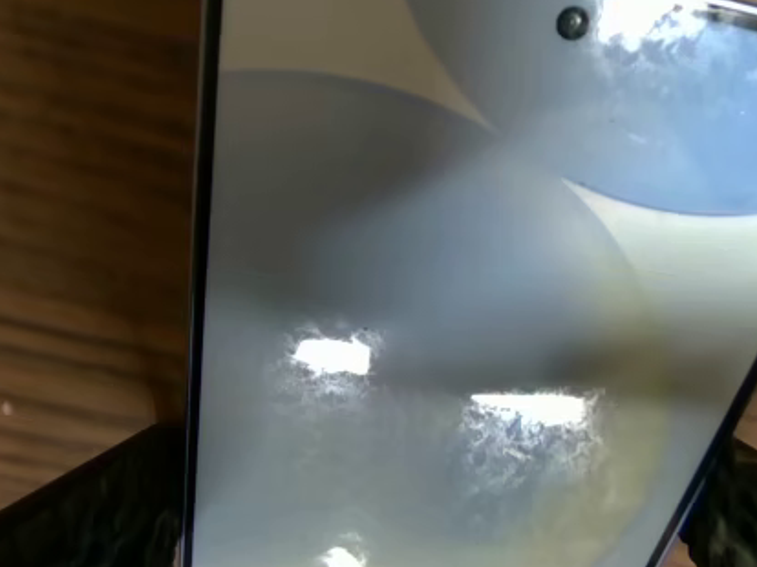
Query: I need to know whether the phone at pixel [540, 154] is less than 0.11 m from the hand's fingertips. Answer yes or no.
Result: Yes
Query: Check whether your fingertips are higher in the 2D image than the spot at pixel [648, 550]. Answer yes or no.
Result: Yes
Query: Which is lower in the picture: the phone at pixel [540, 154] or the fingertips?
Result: The fingertips
